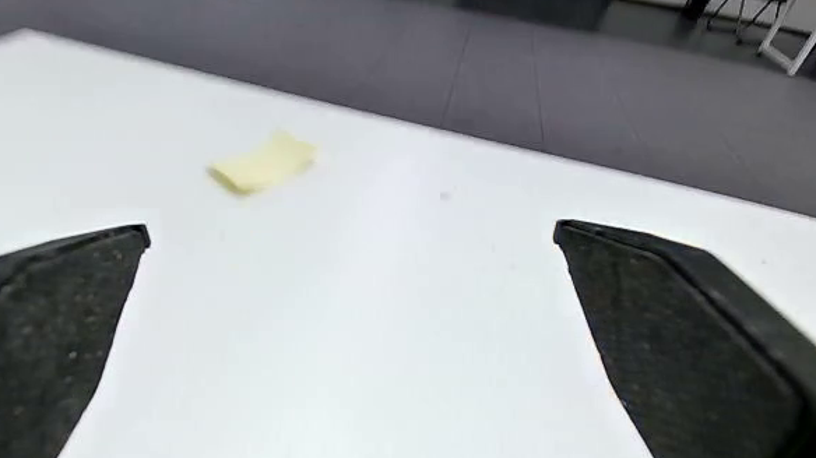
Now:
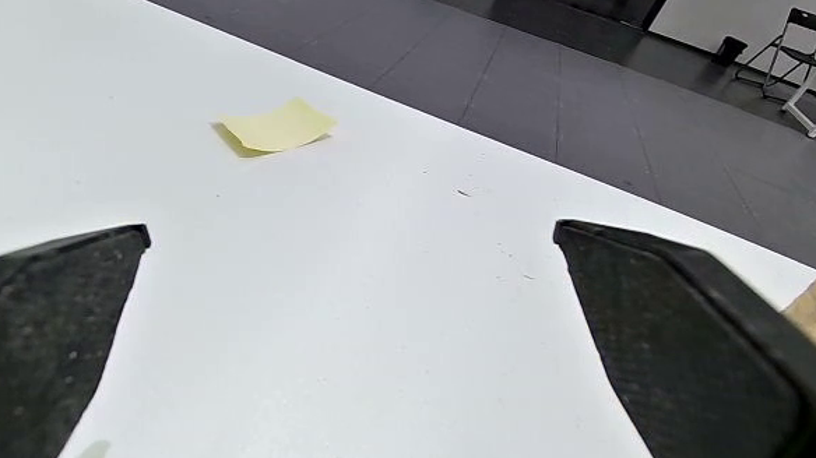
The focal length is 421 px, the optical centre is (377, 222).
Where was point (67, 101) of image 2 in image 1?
[67, 169]
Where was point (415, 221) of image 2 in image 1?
[405, 230]
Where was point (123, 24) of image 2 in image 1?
[105, 83]
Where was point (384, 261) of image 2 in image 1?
[381, 273]
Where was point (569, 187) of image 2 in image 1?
[547, 173]
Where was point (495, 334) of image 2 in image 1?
[491, 325]
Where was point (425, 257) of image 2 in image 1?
[419, 263]
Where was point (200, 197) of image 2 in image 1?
[204, 241]
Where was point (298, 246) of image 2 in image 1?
[300, 272]
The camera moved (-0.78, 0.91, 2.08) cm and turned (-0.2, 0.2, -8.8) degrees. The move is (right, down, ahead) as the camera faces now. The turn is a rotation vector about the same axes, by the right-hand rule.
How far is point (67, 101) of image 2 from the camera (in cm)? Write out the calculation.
Match in image 1: (67, 169)
Lens distortion: small
Without the rotation = (67, 169) rotated by (0.2, -0.2, 8.8) degrees = (76, 120)
Parallax in y = 120 − 101 = 19 px
Pixels from centre = 120 − 222 = -102 px
Depth = (focal length × move down − pixels from centre × move ahead) / parallax = (421 × 0.91 − (-102) × 2.08) / 19 = (383.11 − (-212.16)) / 19 = 595.27 / 19 = 31.3 cm
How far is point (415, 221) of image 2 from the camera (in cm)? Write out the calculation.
Match in image 1: (405, 230)
Lens distortion: small
Without the rotation = (405, 230) rotated by (0.2, -0.2, 8.8) degrees = (402, 233)
Parallax in x = 402 − 415 = -13 px
Pixels from centre = 402 − 377 = 25 px
Depth = (focal length × move right − pixels from centre × move ahead) / parallax = (421 × (-0.78) − 25 × 2.08) / (-13) = (-328.38 − 52) / (-13) = -380.38 / (-13) = 29.3 cm
